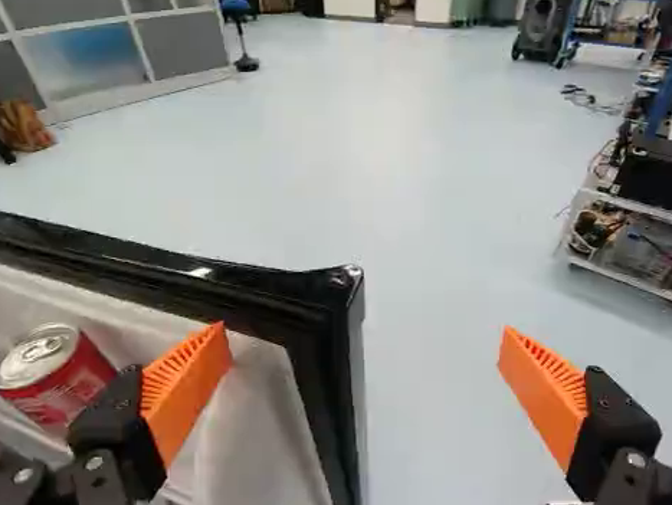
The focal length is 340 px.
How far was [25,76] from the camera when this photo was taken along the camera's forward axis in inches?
109.26

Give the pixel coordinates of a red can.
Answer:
[55,379]

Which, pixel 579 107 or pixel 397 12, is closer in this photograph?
pixel 579 107

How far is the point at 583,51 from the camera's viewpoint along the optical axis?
433.4 centimetres

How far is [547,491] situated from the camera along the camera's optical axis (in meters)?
0.709

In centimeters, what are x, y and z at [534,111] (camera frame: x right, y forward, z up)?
(162.1, 265.6, 114.8)

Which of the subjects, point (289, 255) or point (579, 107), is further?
point (579, 107)

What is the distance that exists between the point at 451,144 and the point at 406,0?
578.5 centimetres

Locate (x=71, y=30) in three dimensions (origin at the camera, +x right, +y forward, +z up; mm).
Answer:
(-2062, 2871, 1734)

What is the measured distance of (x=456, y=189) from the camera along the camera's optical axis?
70.40 inches

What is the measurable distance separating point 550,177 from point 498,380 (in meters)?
1.399

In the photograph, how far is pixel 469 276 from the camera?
50.06 inches

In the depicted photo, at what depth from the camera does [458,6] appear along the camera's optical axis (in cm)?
551.1

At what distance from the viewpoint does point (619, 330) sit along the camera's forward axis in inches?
40.24

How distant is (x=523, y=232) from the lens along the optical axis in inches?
57.31

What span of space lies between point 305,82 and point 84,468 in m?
3.986

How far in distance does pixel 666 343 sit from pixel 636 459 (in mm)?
1317
